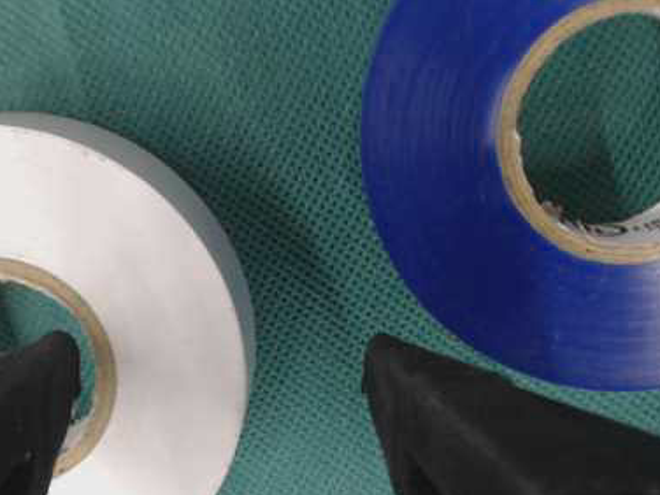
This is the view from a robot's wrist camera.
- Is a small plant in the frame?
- Nope
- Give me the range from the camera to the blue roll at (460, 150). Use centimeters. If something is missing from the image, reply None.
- 16.0 centimeters
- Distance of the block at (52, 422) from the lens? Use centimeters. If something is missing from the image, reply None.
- None
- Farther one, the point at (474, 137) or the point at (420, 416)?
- The point at (474, 137)
